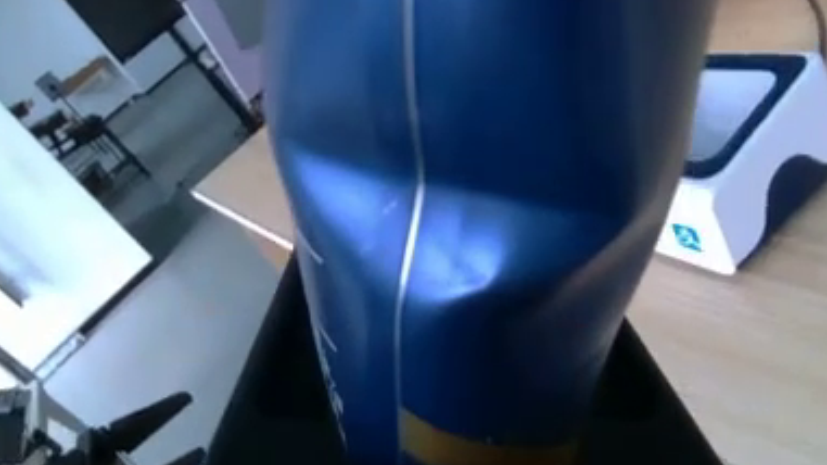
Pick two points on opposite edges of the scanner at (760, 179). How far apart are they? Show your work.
Actual size ≈ 12.2 cm
Edges: (737, 270), (793, 54)
Apparent size = sqrt((793 - 737)^2 + (270 - 54)^2) = 223 px
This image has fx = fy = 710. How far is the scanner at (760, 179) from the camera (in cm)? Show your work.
Distance from the camera = focal length * actual size / apparent size = 710 * 12.2 / 223 = 38.8 cm
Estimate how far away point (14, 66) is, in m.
4.395
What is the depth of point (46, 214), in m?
3.578
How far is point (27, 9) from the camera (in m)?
4.408
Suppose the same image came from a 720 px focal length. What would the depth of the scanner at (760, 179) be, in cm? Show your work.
Distance from the camera = focal length * actual size / apparent size = 720 * 12.2 / 223 = 39.4 cm
